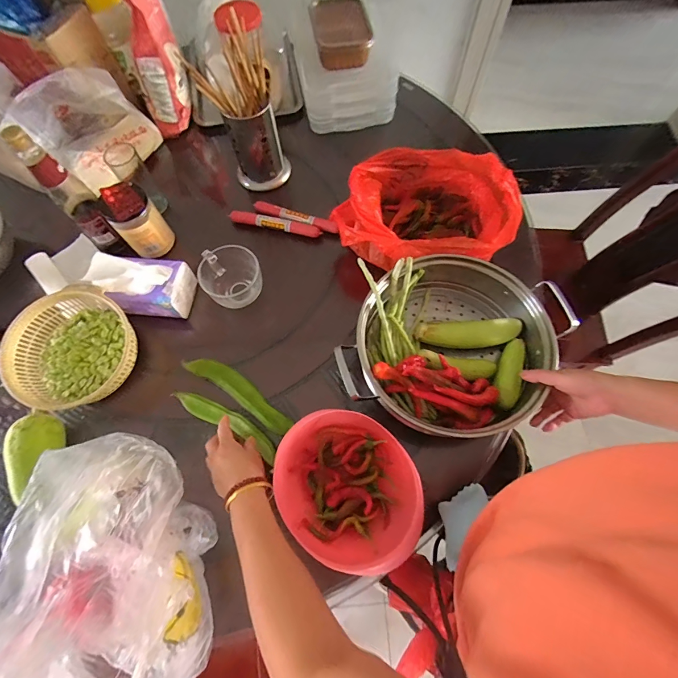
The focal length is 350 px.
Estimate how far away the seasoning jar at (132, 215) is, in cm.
66.2
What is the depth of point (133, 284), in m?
0.577
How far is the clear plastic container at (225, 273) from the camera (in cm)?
64.2
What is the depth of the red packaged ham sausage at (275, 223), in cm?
72.2
